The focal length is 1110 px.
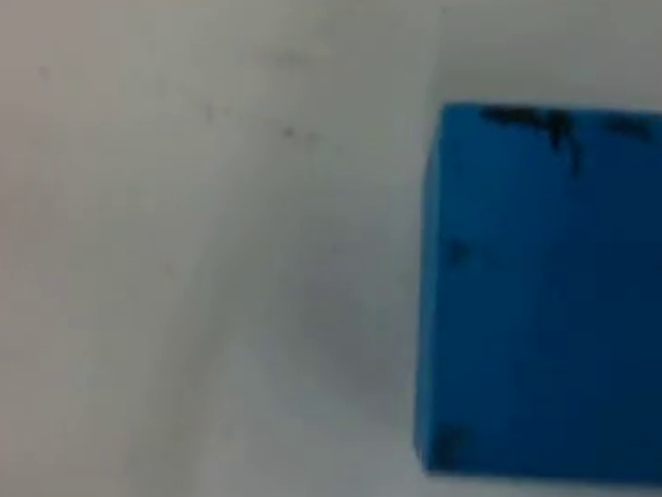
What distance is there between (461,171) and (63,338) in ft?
0.29

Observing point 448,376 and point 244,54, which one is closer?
point 448,376

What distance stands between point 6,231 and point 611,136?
0.369 ft

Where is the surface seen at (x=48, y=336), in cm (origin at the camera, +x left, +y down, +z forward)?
(5.0, 1.6, 20.5)

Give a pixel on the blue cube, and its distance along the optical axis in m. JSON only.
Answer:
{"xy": [613, 299], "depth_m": 0.146}

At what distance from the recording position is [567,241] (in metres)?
0.15

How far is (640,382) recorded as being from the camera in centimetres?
14.5

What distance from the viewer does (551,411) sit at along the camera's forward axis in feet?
0.47

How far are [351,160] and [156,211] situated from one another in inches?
1.44

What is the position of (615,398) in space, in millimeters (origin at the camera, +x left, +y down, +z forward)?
(-37, 20, 144)

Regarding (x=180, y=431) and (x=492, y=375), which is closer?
(x=492, y=375)

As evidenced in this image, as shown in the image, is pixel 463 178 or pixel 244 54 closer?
pixel 463 178

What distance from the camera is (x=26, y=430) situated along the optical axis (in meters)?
0.20

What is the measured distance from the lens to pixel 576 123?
152mm

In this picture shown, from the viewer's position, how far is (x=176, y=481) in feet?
0.66

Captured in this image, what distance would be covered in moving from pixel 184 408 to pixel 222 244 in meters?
0.03

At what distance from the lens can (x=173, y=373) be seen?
0.667 ft

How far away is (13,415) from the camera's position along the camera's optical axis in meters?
0.20
